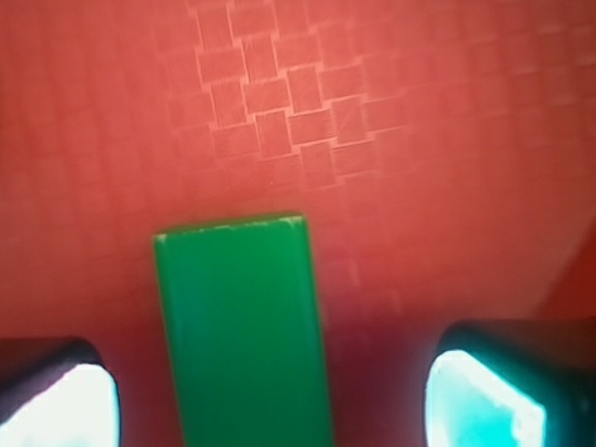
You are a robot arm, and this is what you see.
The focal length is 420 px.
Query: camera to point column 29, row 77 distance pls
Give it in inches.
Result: 3.4 inches.
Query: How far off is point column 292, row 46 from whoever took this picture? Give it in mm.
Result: 95 millimetres.
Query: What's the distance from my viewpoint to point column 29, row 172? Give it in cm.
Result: 9.0 centimetres.
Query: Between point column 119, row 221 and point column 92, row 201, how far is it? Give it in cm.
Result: 0.8 centimetres.
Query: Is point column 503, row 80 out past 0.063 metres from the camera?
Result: Yes.
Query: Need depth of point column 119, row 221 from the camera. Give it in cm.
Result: 9.4 centimetres.
